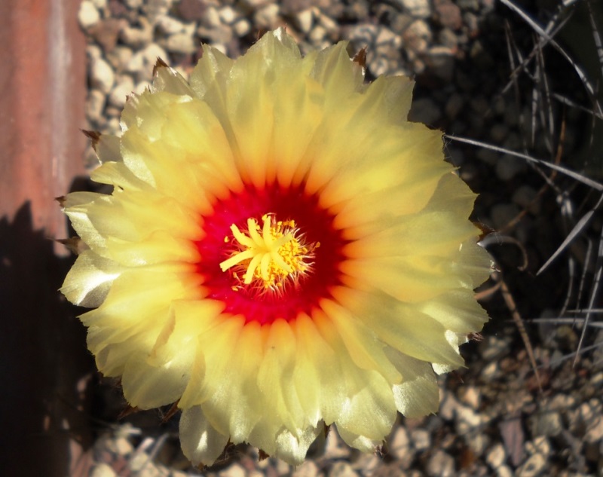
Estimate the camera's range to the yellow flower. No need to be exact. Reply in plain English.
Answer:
The estimated depth of the yellow flower from the camera is 7 inches.
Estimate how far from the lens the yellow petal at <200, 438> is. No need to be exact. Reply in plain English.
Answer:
The camera is separated from the yellow petal at <200, 438> by 7 inches.
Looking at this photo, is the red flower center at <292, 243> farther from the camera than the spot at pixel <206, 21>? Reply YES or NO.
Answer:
NO.
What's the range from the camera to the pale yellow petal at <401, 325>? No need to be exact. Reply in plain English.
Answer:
In this image, the depth of the pale yellow petal at <401, 325> is roughly 7 inches.
